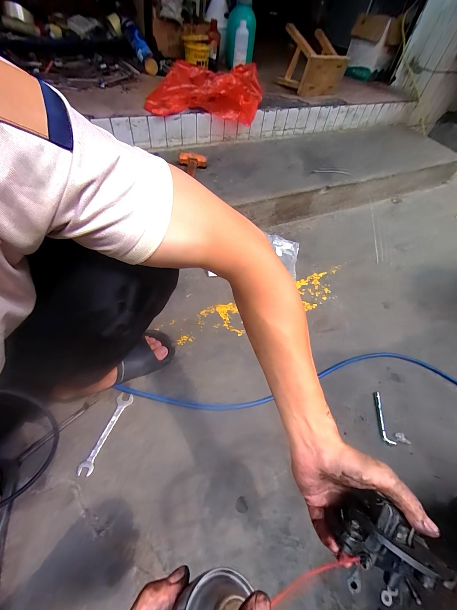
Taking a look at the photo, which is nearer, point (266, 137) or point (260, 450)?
point (260, 450)

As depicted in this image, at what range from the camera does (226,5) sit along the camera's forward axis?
1222mm

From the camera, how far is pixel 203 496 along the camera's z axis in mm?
497

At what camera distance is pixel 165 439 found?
21.31 inches

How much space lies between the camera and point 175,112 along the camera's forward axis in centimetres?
88.8

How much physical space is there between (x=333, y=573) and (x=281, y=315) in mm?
499

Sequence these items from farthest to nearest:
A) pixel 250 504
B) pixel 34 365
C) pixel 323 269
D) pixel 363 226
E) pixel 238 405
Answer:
pixel 363 226, pixel 323 269, pixel 238 405, pixel 250 504, pixel 34 365

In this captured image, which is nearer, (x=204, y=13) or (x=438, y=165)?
(x=438, y=165)

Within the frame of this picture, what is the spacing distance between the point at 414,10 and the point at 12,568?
211.2 centimetres

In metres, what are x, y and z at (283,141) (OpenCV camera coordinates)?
(0.241, -0.716, 1.118)

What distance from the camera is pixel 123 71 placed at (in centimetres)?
104.2

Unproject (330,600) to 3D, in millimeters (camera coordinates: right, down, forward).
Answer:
(173, 499, 432)

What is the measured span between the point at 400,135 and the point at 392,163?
0.20 m

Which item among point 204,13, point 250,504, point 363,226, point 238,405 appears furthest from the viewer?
point 204,13

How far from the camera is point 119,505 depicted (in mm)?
471

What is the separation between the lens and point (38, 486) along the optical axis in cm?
46.2

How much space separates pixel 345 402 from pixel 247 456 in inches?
11.01

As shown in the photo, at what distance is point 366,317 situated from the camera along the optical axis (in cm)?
77.6

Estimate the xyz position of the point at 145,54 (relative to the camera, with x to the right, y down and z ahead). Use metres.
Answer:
(-0.348, -1.054, 1.078)

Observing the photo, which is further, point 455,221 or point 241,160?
point 455,221

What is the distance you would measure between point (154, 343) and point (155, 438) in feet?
0.69

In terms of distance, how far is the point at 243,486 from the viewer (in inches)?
19.94

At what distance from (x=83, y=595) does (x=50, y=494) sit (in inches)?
6.30
